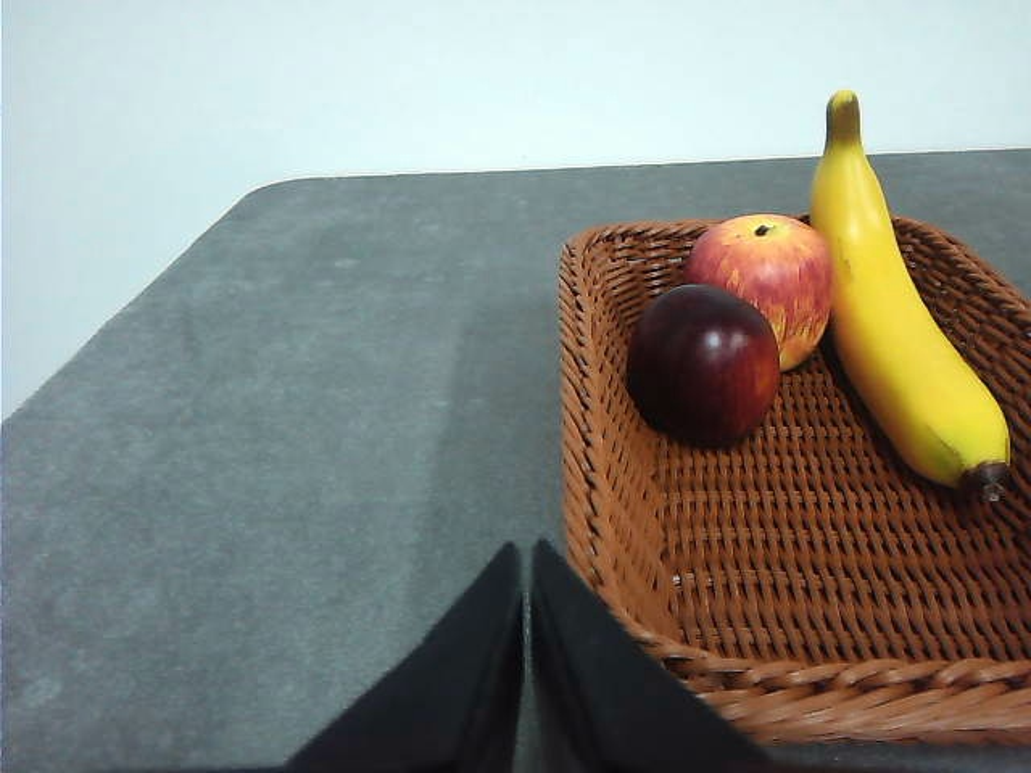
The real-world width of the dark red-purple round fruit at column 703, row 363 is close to six centimetres.
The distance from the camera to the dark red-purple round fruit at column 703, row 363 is twenty-nine centimetres.
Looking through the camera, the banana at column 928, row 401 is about twenty-eight centimetres away.
